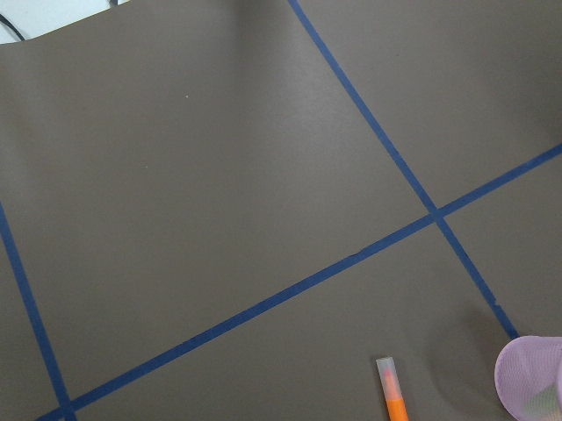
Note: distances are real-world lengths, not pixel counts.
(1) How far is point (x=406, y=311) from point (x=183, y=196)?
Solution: 0.254 m.
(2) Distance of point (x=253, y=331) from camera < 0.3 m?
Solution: Nope.
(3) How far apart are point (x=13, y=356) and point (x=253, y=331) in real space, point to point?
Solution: 0.225 m.
